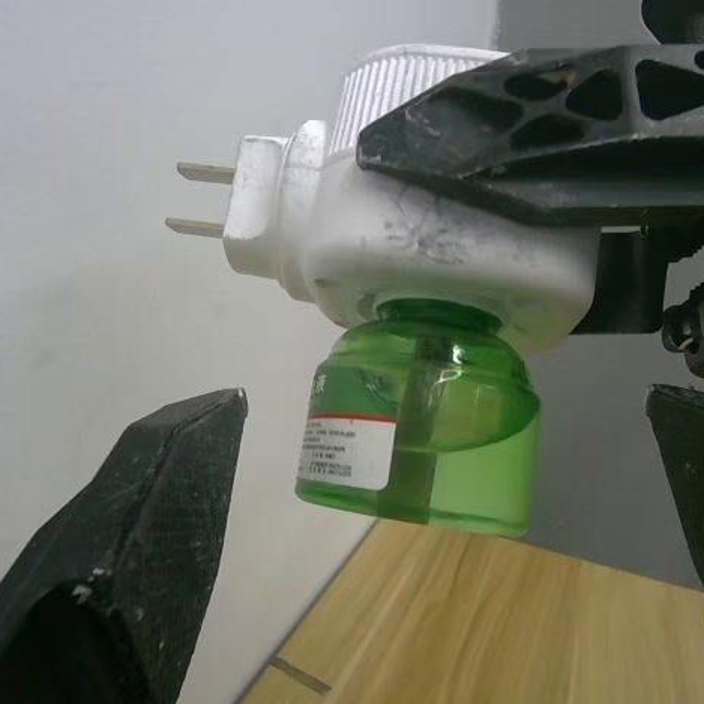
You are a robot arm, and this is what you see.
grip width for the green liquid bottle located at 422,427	40 millimetres
